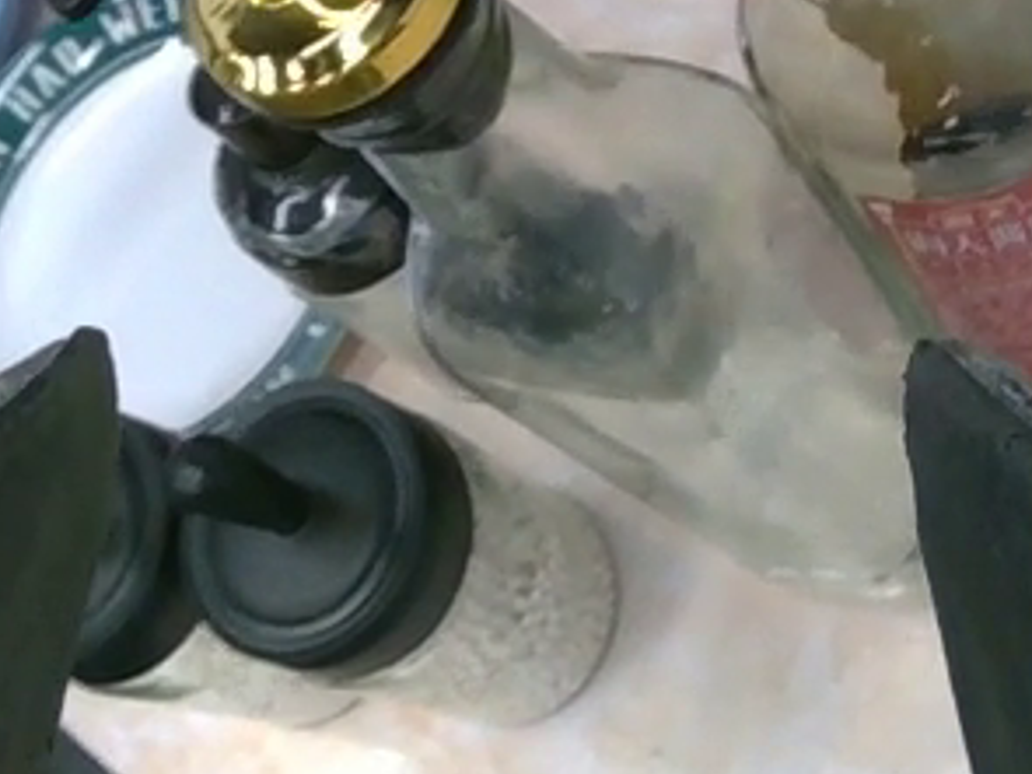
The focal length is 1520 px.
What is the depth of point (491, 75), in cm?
18.3
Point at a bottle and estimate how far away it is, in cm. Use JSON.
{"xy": [942, 26], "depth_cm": 22.2}
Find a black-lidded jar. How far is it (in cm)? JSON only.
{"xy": [407, 576], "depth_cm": 31.3}
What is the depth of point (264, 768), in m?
0.424
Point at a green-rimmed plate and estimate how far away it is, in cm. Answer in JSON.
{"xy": [68, 236], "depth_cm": 53.5}
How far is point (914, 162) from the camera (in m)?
0.240
